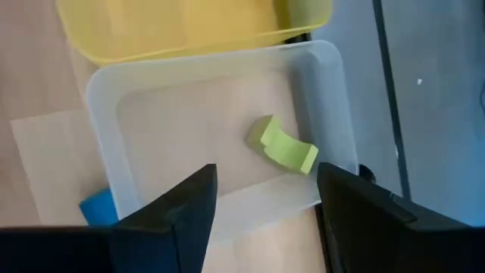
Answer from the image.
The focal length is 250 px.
### From which side of the photo should a sideways-moving cover start so that the blue block located at (96, 206) stays visible longer than the lime-green block located at (286, 146), right or left?
A: left
B: right
B

### If the gripper ignored the item closer to the image's top edge, which of the blue block located at (96, 206) or the lime-green block located at (286, 146) would it pick?
A: the blue block
B: the lime-green block
A

### Turn the photo upside down with a half-turn. Is the blue block located at (96, 206) then to the right or left of the lime-green block located at (286, 146)?
A: left
B: right
B

